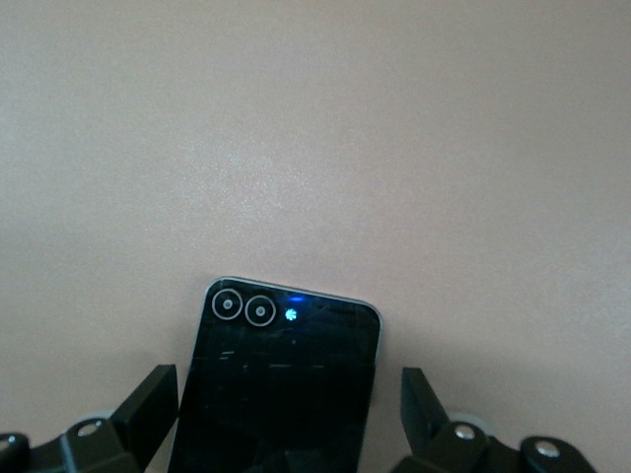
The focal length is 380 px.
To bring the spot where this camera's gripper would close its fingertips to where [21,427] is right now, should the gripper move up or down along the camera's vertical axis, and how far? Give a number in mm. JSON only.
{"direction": "down", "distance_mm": 20}

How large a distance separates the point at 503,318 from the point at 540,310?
0.017 meters

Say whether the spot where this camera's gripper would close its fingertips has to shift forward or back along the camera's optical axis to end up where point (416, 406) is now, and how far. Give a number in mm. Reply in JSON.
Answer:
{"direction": "back", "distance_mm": 39}

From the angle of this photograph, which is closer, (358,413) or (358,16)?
(358,413)

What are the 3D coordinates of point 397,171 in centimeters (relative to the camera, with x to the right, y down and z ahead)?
(3.6, -3.0, 17.4)

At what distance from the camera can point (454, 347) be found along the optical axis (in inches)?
6.52

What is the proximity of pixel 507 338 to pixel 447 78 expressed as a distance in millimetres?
122

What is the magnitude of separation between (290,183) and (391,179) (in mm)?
46

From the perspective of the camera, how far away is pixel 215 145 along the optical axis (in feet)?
0.571

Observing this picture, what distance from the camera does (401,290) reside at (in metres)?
0.168

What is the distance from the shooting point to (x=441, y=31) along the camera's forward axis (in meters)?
0.181

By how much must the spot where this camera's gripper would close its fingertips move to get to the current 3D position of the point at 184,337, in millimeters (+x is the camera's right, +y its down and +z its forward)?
(-47, -17, 1)

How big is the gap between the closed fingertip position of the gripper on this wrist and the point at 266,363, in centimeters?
1.8

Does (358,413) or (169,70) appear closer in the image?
(358,413)

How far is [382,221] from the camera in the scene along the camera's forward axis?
17.1 centimetres

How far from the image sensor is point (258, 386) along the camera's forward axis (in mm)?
152

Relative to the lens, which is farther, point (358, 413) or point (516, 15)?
point (516, 15)

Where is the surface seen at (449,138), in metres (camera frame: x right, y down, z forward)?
(0.060, -0.046, 0.175)

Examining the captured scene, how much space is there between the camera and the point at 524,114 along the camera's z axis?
17.7cm

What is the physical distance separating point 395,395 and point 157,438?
0.095 metres

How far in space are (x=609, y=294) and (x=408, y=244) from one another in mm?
93

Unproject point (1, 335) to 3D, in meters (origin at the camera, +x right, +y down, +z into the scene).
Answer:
(-0.137, 0.042, 0.164)

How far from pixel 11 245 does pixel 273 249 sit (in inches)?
4.60

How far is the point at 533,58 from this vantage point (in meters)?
0.180

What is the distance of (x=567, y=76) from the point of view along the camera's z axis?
0.589 feet
